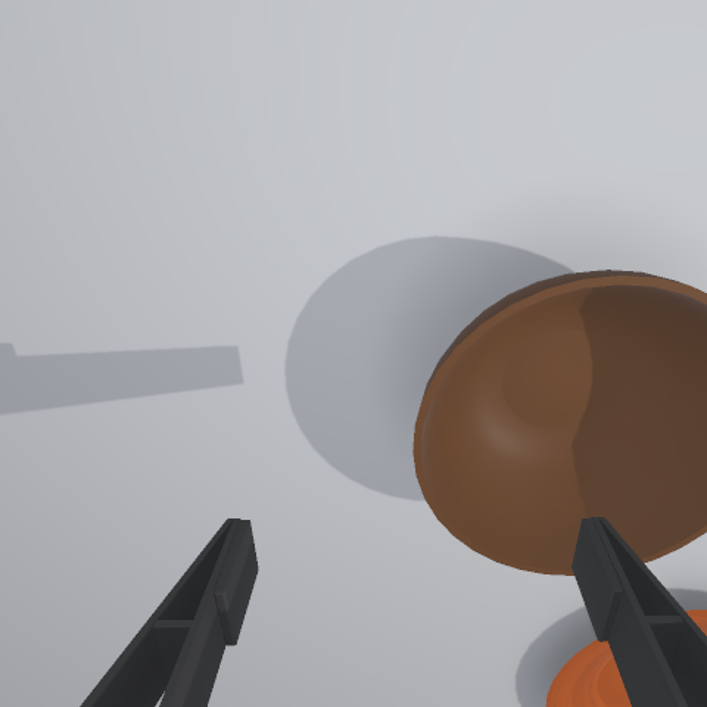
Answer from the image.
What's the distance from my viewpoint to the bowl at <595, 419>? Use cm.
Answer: 24.1 cm
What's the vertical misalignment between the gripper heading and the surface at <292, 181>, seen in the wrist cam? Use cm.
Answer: Up by 6.9 cm
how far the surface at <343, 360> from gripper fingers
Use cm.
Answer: 11.8 cm
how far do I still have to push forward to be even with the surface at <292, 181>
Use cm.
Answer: 11.5 cm
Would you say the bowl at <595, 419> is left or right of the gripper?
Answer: Right
